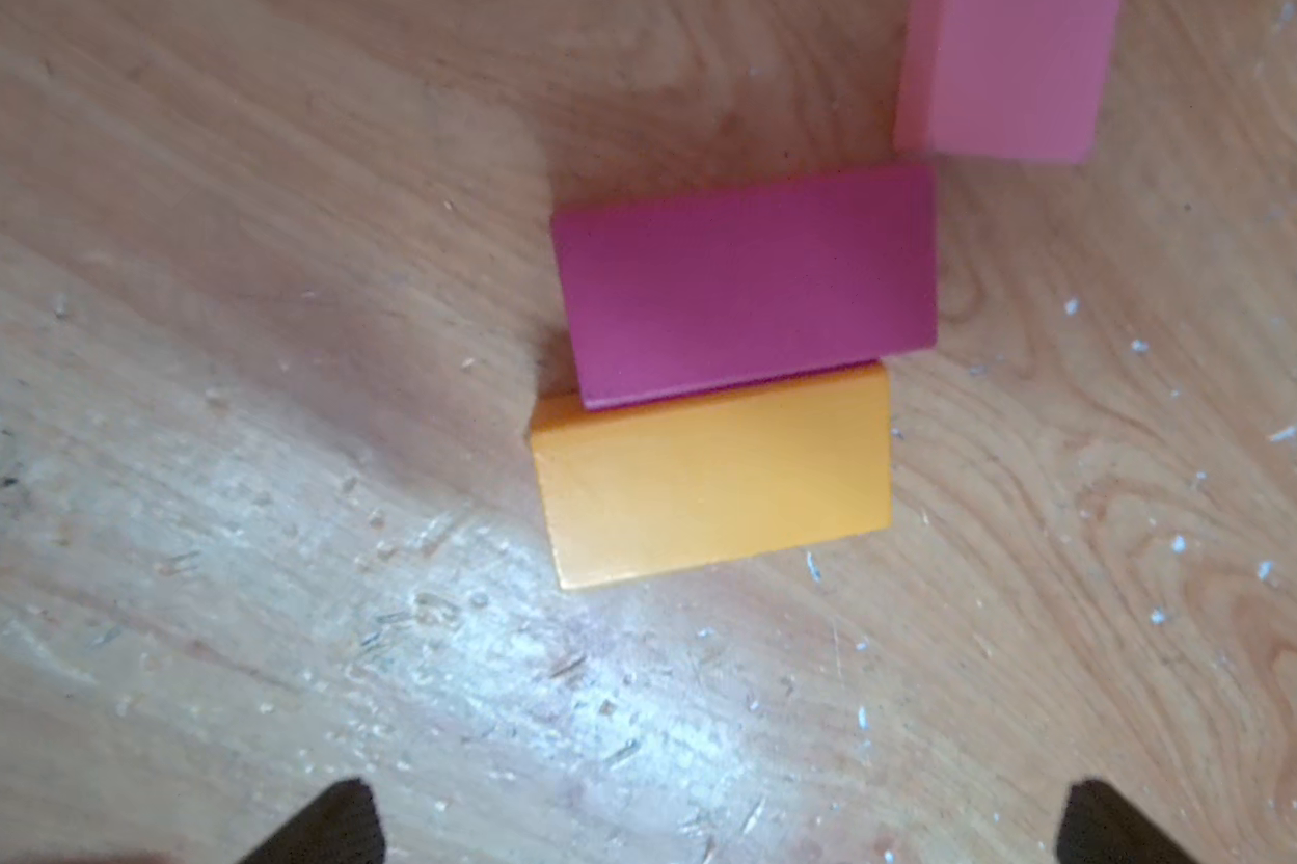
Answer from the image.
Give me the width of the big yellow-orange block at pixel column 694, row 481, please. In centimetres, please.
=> 2.8 cm
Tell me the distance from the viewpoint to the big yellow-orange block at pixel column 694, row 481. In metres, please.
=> 0.117 m
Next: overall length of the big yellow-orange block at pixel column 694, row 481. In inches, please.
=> 2.3 in
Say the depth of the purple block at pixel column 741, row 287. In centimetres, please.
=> 10.8 cm
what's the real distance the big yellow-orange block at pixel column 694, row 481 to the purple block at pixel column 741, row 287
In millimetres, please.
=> 31 mm
